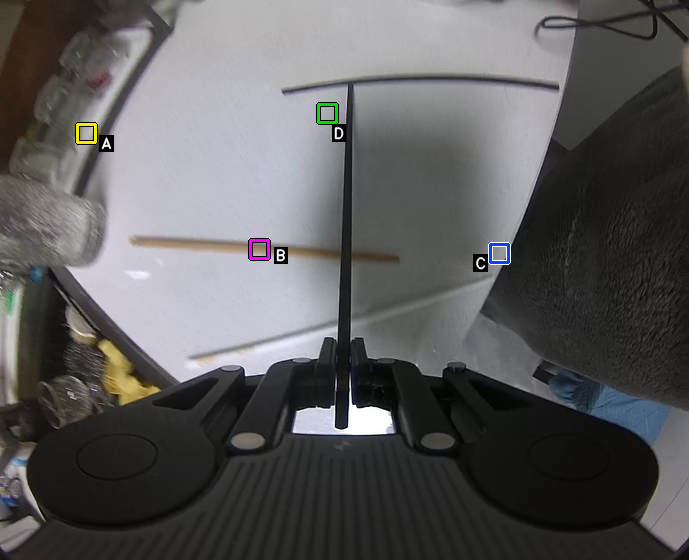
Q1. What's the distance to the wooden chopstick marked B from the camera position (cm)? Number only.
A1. 24.2

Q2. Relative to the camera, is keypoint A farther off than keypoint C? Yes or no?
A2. yes

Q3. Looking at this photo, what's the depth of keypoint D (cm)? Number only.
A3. 23.8

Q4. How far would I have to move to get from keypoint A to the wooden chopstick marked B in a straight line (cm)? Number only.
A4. 27.3

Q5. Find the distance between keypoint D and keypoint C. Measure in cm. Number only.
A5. 17.1

